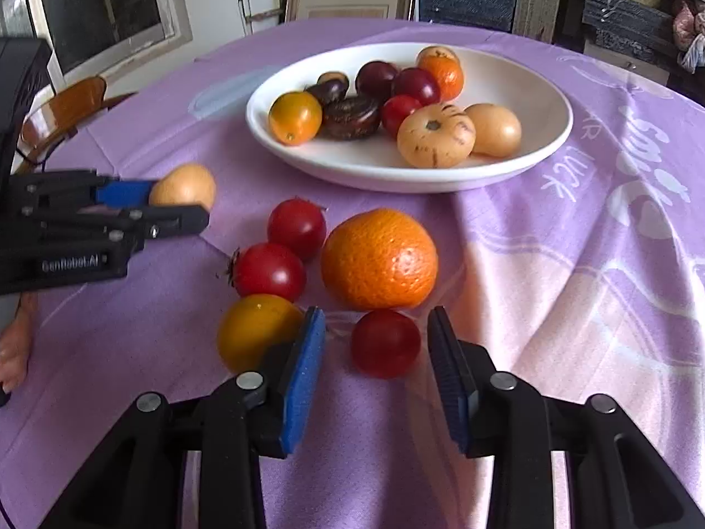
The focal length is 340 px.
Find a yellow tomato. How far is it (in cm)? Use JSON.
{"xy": [257, 330], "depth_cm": 11.3}
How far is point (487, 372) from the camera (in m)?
0.078
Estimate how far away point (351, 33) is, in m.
0.536
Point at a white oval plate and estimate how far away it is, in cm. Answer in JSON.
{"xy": [407, 183], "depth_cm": 17.0}
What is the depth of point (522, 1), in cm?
97.7
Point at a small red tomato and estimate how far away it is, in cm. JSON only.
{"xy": [386, 343], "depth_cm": 11.9}
